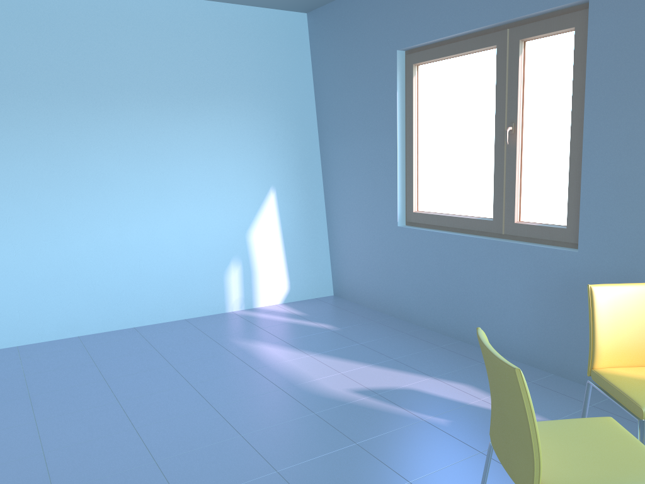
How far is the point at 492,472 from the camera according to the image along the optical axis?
2190 mm

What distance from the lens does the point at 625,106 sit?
2.65m

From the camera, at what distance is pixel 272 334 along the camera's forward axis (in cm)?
398

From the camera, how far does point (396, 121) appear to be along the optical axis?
4.07m

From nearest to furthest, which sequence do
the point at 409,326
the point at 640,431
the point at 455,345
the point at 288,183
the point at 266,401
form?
the point at 640,431 → the point at 266,401 → the point at 455,345 → the point at 409,326 → the point at 288,183

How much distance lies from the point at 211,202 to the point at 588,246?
278 centimetres

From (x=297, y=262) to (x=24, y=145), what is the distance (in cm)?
226

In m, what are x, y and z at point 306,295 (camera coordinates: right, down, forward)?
(-0.14, 0.47, 4.91)

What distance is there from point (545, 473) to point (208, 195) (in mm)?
3452

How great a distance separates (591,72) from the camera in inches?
109

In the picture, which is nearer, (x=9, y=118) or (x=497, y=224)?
(x=497, y=224)

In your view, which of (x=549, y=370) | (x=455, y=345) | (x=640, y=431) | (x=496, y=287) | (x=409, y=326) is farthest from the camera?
(x=409, y=326)

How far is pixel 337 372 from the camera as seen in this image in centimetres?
324

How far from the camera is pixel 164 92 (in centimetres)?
428

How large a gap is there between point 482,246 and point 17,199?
308 centimetres

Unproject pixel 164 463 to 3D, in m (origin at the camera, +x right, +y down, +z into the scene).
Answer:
(-0.65, 0.92, 2.32)

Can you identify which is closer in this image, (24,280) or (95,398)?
(95,398)

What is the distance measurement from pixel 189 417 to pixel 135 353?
43.0 inches

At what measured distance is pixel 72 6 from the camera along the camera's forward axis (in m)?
3.96

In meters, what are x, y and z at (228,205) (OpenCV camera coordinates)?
(-0.77, -0.30, 4.54)

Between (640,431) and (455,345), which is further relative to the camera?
(455,345)

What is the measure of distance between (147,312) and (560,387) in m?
2.91

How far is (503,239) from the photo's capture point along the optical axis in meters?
3.40
